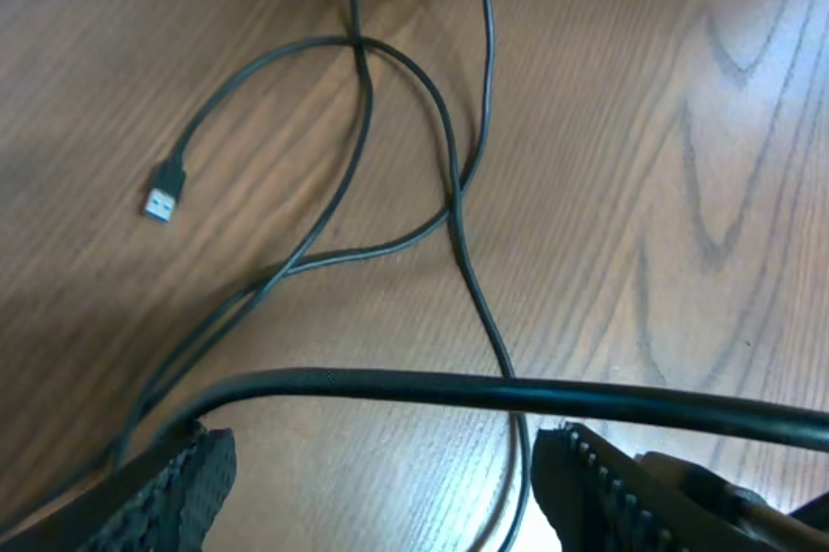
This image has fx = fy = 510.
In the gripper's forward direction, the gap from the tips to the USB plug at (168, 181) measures 18.2 centimetres.
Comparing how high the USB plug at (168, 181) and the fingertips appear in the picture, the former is higher.
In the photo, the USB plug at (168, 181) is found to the left of the gripper.
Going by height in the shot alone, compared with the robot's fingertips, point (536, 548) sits lower.
